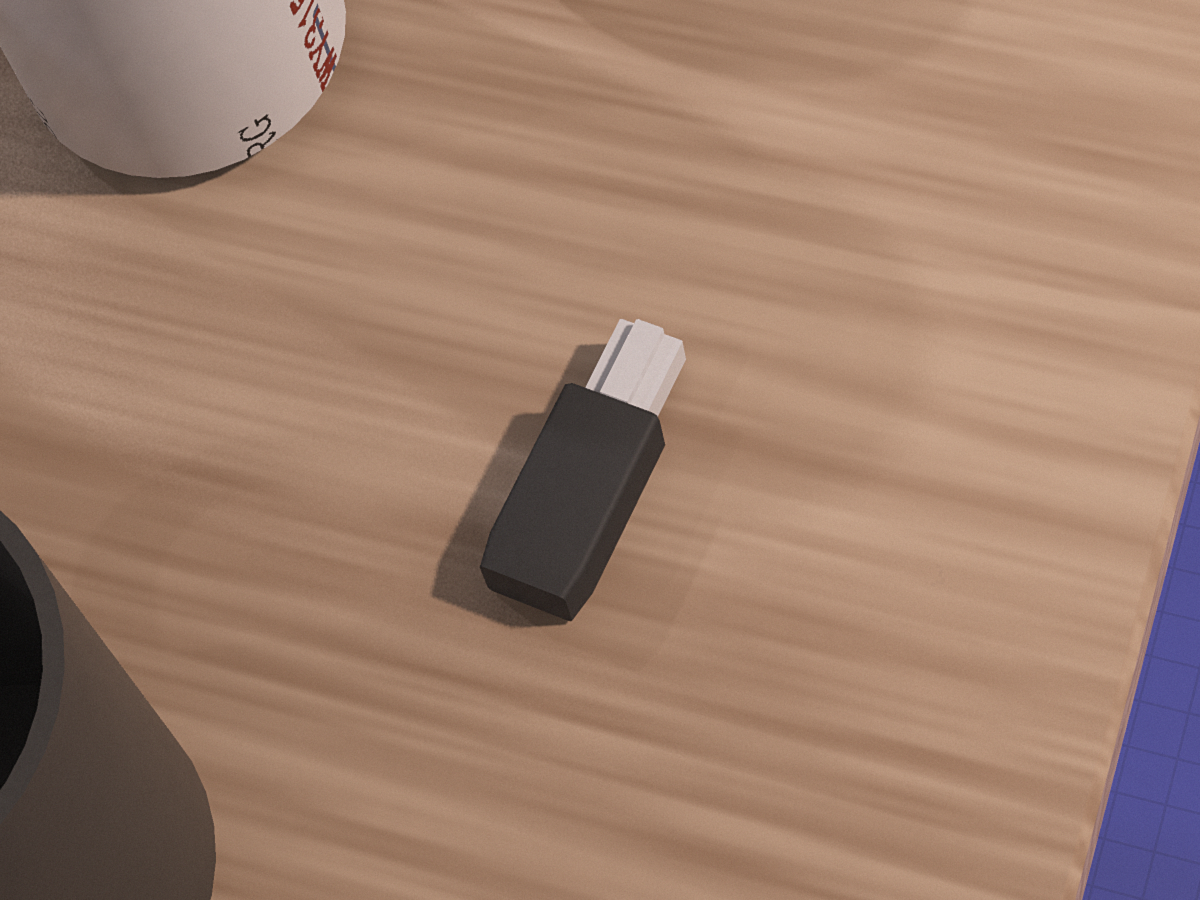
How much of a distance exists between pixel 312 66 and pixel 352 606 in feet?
0.323

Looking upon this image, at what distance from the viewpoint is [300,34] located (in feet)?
1.656

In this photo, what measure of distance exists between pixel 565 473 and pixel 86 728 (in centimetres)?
10.6

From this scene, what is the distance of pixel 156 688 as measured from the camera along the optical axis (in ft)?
1.584

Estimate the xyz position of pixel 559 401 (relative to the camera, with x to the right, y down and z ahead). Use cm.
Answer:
(-0.7, -0.8, 48.3)

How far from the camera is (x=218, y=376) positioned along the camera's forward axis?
1.662 feet

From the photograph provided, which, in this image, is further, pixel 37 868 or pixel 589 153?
pixel 589 153

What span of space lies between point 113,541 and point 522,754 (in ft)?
0.268

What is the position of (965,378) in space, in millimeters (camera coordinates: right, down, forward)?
(61, -12, 489)

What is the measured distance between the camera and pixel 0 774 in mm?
475

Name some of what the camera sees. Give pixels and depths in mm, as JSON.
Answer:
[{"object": "plug", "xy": [584, 475], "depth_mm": 477}]

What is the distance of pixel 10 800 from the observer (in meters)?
0.384

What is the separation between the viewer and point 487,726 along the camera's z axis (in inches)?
18.63

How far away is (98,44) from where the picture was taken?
1.572ft

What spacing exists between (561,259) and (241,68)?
0.064 metres

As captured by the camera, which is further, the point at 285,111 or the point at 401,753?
the point at 285,111

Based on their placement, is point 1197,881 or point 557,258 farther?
point 1197,881

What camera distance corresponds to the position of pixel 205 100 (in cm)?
49.9
